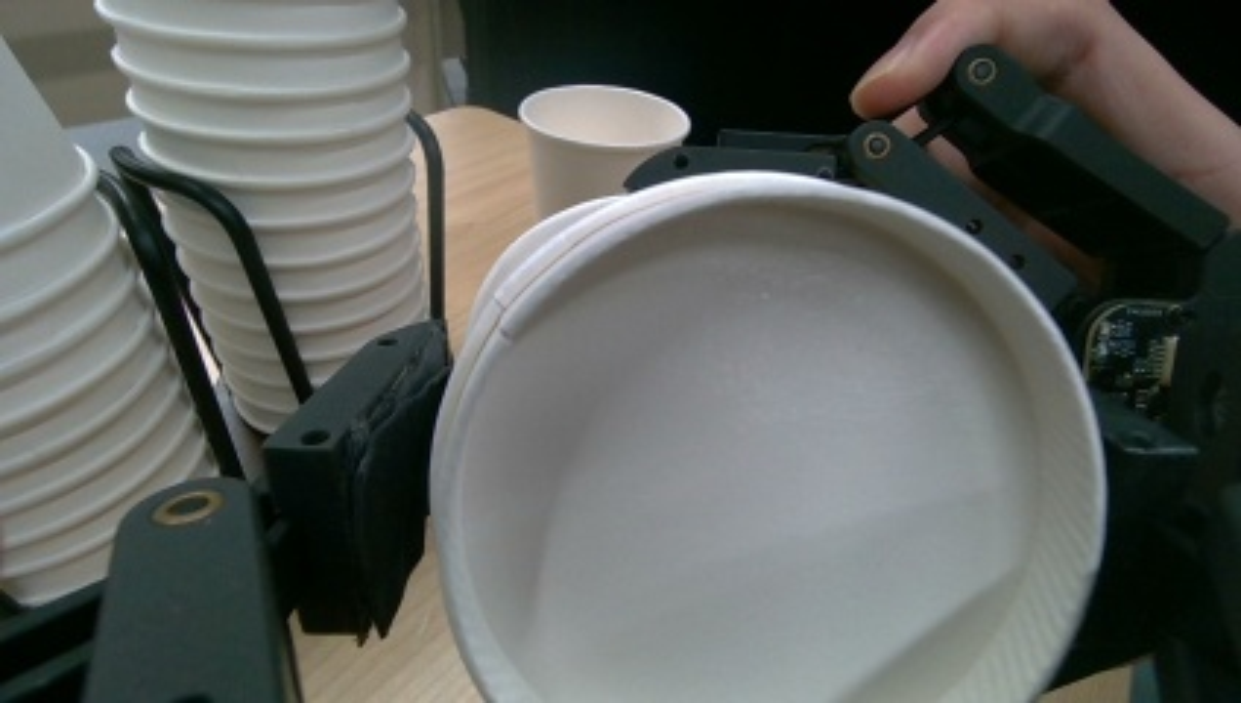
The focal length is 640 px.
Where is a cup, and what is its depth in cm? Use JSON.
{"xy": [601, 127], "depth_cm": 36.9}
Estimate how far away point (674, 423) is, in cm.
7.4
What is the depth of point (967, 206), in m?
0.107
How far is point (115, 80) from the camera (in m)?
1.297
